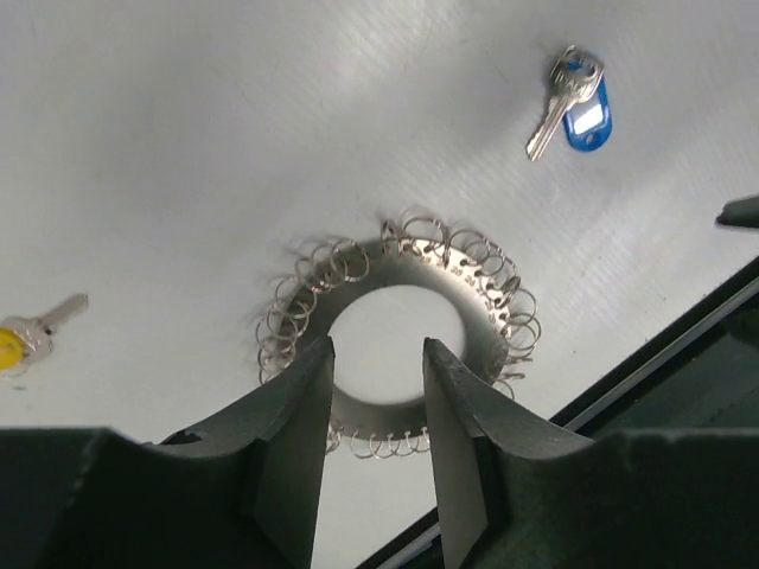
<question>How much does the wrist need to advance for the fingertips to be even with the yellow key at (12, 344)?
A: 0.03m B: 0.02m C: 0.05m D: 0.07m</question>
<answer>C</answer>
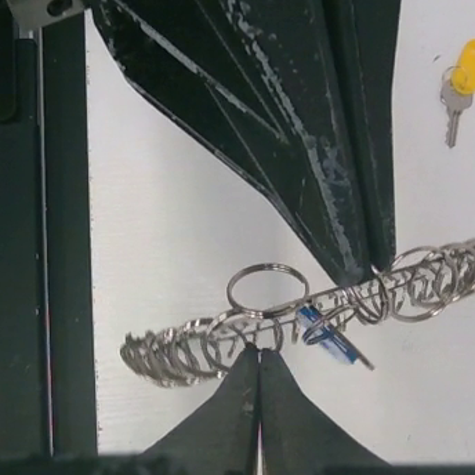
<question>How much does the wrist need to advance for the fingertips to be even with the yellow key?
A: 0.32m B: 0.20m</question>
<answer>A</answer>
